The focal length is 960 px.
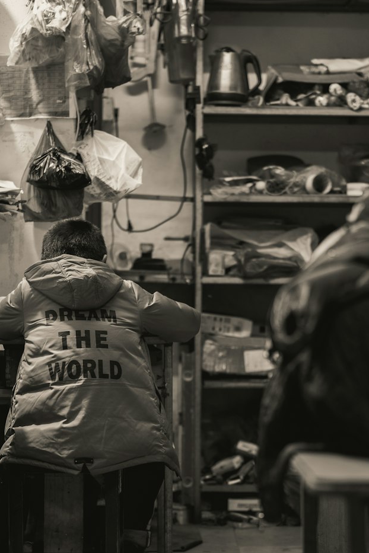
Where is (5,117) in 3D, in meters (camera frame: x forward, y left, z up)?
(4.62, 0.86, 0.76)

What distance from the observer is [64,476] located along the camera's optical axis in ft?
12.9

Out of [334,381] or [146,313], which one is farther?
[146,313]

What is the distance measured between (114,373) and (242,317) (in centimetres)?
210

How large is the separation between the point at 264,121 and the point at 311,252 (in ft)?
3.01

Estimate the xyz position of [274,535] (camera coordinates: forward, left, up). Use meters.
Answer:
(5.00, -0.47, -1.36)

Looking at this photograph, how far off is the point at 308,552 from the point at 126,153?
8.34 ft

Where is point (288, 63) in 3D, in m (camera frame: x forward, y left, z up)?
(5.89, -0.63, 1.30)

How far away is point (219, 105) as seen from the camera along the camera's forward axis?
546 centimetres

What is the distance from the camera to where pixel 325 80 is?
17.9 ft

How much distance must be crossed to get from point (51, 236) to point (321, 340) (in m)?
2.20

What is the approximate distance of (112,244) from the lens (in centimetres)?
583

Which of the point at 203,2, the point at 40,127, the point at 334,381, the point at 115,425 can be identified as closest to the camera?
the point at 334,381

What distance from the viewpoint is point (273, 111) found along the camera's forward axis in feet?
17.7

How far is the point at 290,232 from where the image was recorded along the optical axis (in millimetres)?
5515

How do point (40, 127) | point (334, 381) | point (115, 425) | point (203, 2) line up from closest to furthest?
point (334, 381) → point (115, 425) → point (40, 127) → point (203, 2)

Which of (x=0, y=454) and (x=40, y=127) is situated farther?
(x=40, y=127)

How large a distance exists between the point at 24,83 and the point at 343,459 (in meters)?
3.13

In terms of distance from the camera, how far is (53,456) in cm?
355

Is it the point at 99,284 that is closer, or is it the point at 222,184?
the point at 99,284

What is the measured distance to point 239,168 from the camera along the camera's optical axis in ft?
19.3

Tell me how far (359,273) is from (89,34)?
2869 mm

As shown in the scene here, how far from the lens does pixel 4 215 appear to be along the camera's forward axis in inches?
174
